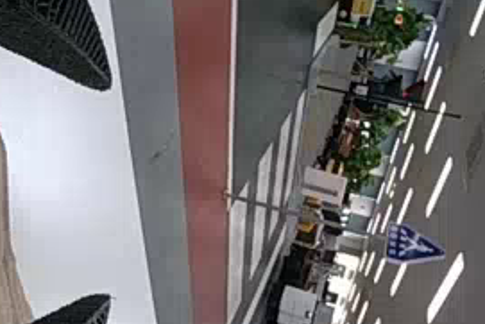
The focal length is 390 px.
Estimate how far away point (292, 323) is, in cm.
882.6
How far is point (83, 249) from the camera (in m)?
0.501
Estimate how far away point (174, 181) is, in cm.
265.8
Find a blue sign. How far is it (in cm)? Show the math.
Location: (412, 249)
Endpoints: (387, 242), (440, 247)
Size in the image = √((440 − 387)² + (247 − 242)²) = 53 px
Physical size ≈ 45.3 cm
Distance from the camera = focal length × physical size / size in the image = 390 × 45.3 / 53 = 333.3 cm
